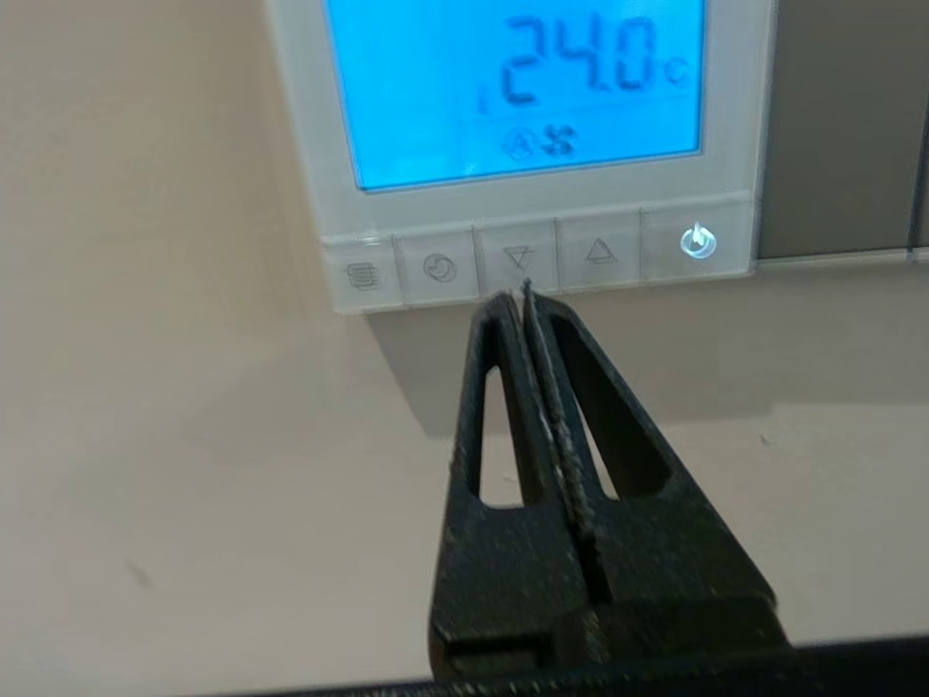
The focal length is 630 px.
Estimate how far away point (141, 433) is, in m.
0.17
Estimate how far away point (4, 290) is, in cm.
15.0
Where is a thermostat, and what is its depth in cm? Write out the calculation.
Pixel: (531, 138)
Endpoints: (302, 156), (762, 156)
Span in pixels = 762 - 302 = 460 px
Actual span ≈ 8.3 cm
Depth = focal length * actual span / span in pixels = 630 * 8.3 / 460 = 11.4 cm
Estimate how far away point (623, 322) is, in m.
0.14
